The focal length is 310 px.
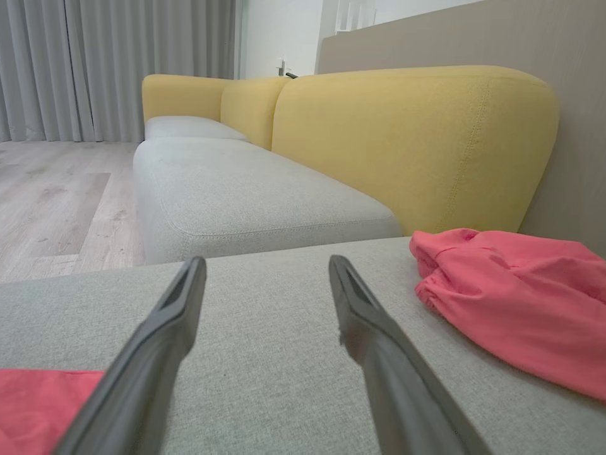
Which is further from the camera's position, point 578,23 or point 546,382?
point 578,23

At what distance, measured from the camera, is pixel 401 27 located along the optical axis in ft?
4.04

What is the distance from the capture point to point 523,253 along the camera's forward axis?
324 mm

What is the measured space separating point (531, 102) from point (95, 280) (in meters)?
0.88

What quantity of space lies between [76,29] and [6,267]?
278.7 cm

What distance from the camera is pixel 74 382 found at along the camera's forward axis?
0.17m

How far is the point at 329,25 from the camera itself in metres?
1.71

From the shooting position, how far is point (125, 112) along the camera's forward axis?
297.4 centimetres

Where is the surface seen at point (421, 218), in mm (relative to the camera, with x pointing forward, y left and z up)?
(783, -284, 21)

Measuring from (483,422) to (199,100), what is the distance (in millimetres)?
2749

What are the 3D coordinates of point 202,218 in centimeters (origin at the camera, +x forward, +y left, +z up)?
(56.3, 19.0, 1.8)

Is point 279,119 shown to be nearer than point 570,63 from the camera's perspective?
No

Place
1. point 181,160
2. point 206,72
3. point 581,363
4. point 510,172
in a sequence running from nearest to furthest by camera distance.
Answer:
point 581,363
point 510,172
point 181,160
point 206,72

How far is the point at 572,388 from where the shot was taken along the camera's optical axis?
0.798 ft

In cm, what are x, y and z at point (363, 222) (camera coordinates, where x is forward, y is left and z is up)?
(71.4, -13.4, 1.0)

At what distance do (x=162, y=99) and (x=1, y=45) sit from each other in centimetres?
156.4

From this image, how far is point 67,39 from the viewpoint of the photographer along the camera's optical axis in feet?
8.33

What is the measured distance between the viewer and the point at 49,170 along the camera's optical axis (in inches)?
72.94

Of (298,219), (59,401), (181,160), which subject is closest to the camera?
(59,401)

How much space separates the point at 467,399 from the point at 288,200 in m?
0.51

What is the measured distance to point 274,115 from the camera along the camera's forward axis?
1.58 m

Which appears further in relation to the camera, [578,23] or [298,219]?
[578,23]

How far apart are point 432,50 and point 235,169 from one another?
0.82 metres
